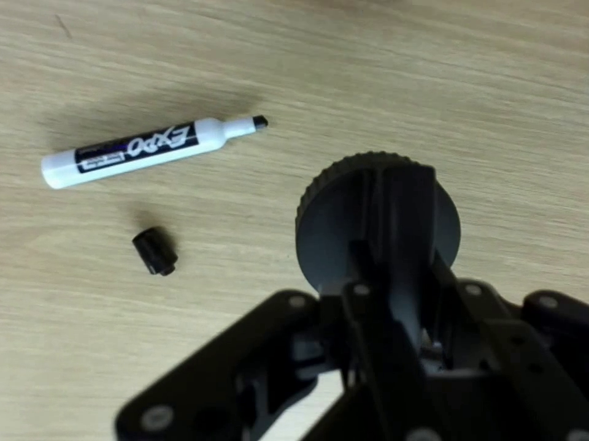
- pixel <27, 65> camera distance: 0.233 meters
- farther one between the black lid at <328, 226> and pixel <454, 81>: pixel <454, 81>
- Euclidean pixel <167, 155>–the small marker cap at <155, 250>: 0.062 meters
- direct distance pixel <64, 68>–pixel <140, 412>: 0.208 meters
